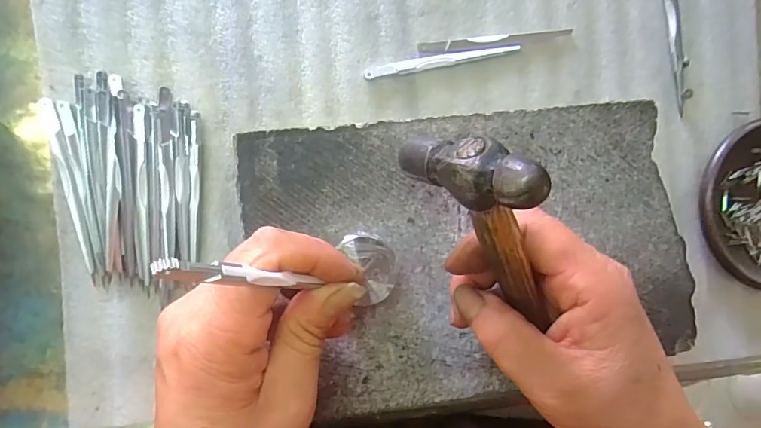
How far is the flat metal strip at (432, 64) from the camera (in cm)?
30.2
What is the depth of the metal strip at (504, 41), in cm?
30.7
